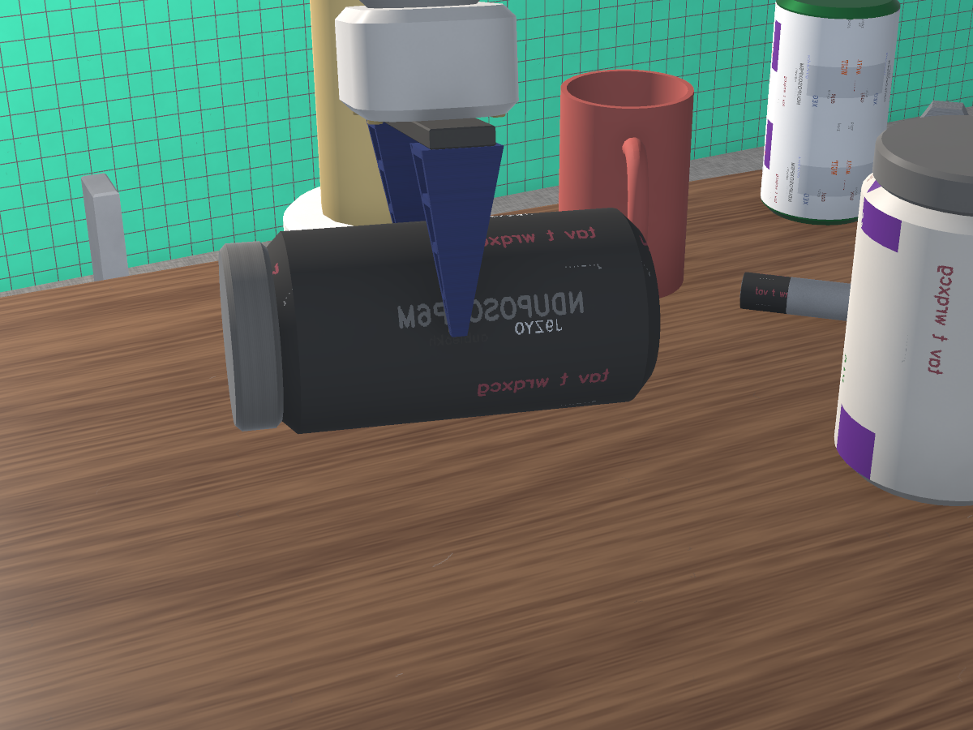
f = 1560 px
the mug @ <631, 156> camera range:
72.4 centimetres.
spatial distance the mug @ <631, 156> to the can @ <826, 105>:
16.8 centimetres.
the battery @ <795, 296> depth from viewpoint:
75.7 centimetres.
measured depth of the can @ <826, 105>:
83.8 centimetres.
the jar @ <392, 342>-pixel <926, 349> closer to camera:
The jar @ <392, 342>.
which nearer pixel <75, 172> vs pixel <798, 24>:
Pixel <798, 24>.
